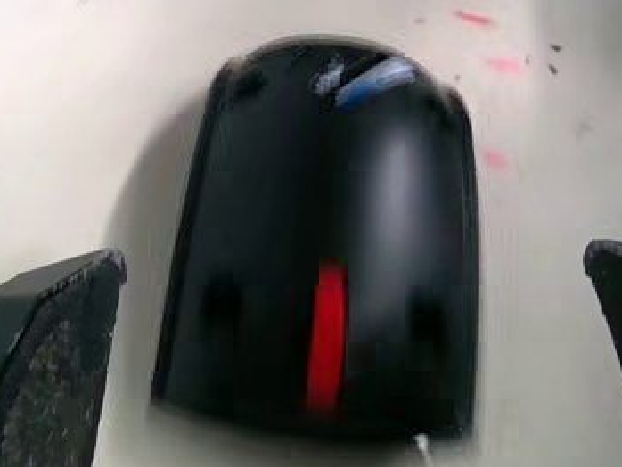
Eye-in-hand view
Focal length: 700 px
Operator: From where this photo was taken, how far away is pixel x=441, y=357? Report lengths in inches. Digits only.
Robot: 5.0
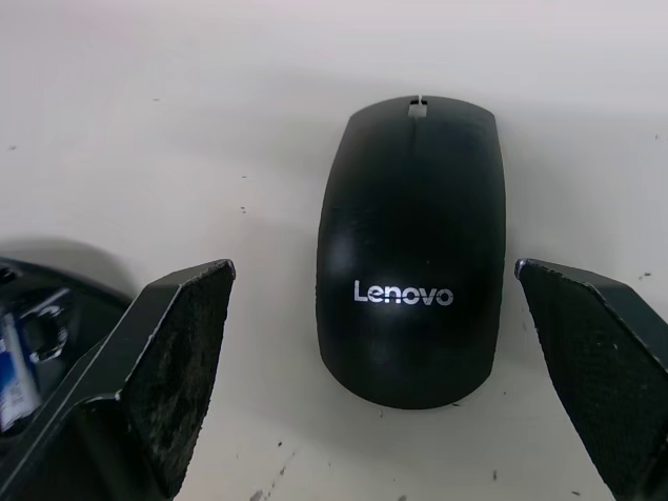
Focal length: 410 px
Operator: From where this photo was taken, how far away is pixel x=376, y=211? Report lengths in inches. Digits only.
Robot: 4.5
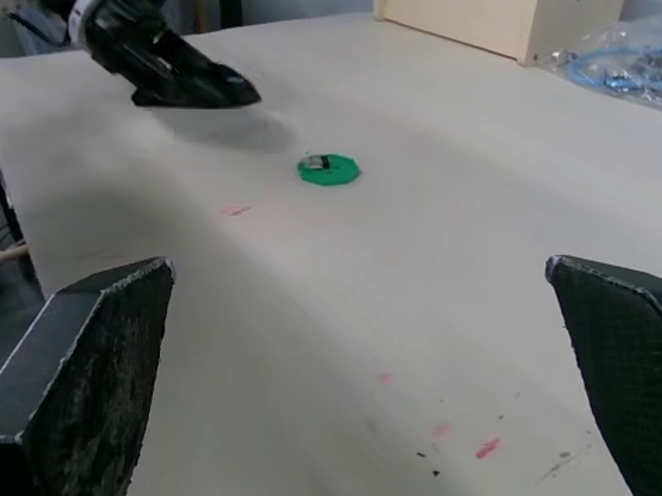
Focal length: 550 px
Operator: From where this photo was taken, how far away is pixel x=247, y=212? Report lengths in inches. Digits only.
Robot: 14.8
